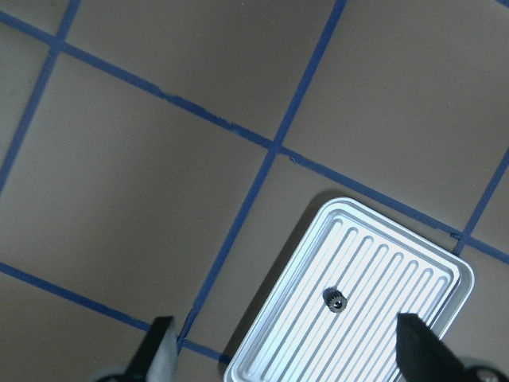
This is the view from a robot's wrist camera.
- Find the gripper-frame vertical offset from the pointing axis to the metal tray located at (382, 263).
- down 0.050 m
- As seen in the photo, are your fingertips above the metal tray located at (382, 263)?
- no
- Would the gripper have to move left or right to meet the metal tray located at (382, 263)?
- right
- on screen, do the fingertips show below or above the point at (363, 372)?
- above
